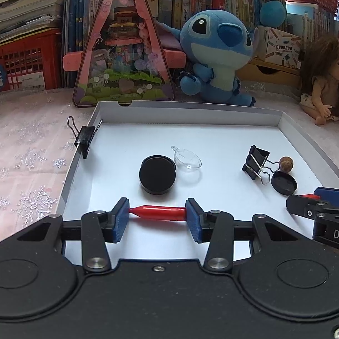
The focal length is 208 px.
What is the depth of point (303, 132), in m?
0.259
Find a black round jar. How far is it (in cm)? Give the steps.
Location: (157, 175)
Edge pixels: (157, 154), (157, 195)
Span in pixels = 195 - 154 = 41 px
True span ≈ 3.7 cm
Depth = focal length · true span / span in pixels = 208 · 3.7 / 41 = 18.8 cm
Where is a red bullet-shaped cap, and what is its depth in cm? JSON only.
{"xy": [159, 213], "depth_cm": 15.9}
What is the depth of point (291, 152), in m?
0.264
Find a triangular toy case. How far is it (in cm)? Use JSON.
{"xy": [122, 50], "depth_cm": 32.2}
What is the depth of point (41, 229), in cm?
8.2
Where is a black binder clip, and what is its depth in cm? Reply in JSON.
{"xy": [257, 162], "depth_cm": 20.4}
